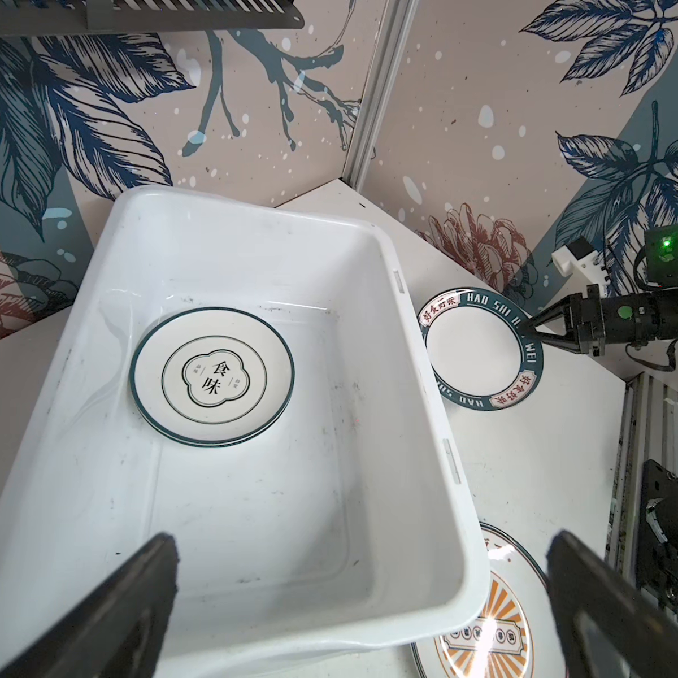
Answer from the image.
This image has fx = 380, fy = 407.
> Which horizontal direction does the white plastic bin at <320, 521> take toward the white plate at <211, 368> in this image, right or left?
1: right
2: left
2
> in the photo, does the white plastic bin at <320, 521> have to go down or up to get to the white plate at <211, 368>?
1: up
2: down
1
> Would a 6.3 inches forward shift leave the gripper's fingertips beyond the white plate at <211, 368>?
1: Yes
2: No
2
